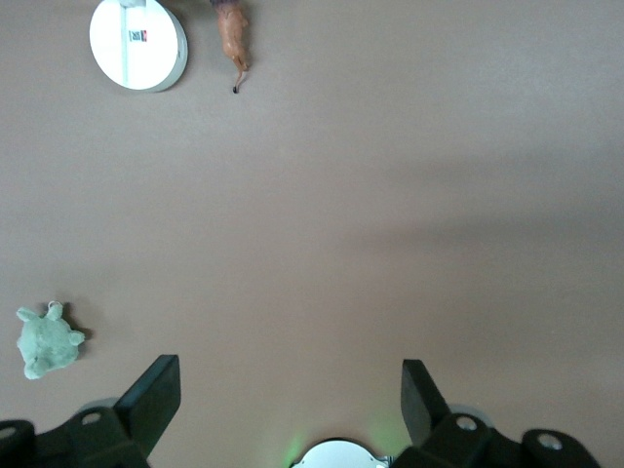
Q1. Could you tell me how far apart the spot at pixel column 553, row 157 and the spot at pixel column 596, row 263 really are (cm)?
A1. approximately 18.6 centimetres

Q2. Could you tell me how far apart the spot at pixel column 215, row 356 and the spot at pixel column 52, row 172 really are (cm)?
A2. approximately 39.1 centimetres

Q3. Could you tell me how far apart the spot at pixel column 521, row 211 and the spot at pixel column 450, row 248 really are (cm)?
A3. approximately 11.6 centimetres

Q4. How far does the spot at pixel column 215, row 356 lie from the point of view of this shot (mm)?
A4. approximately 650 millimetres

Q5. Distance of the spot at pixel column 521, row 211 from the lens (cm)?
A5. approximately 56.4 centimetres

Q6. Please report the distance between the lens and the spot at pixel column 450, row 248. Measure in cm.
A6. approximately 58.3 centimetres

